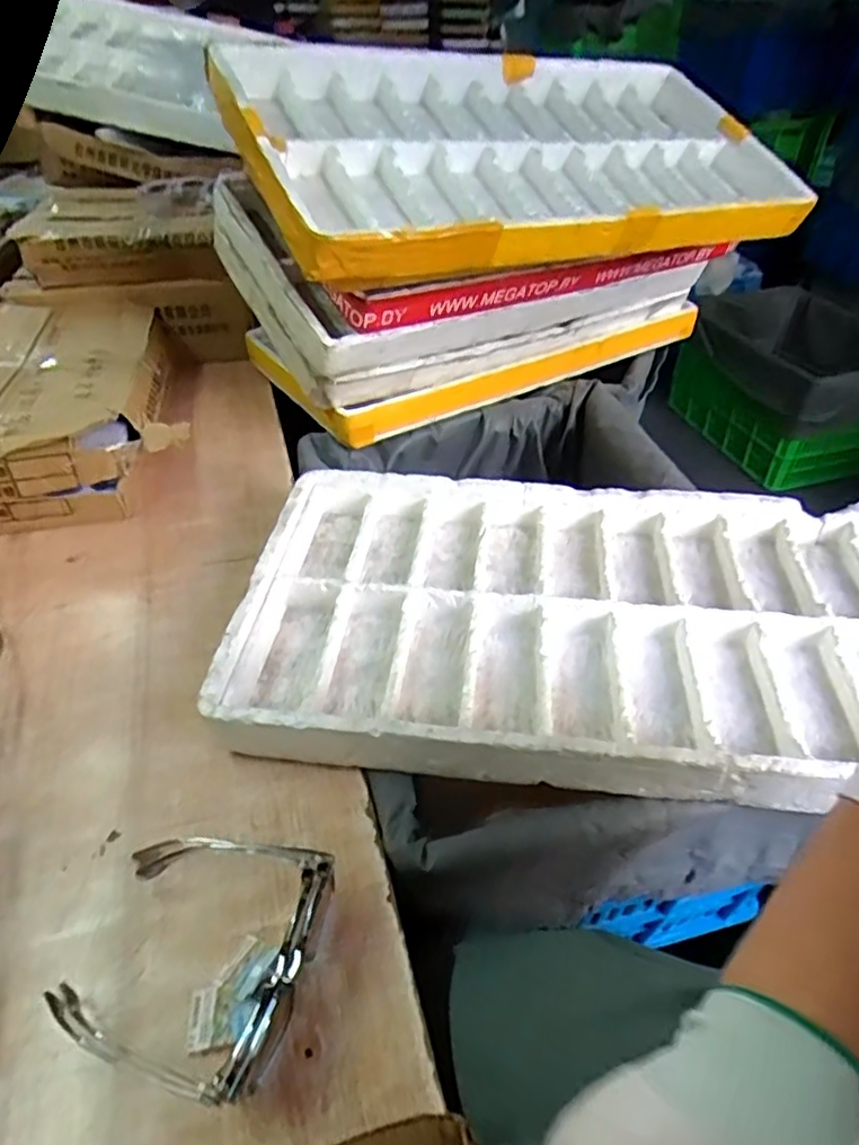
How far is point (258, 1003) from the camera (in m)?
0.425
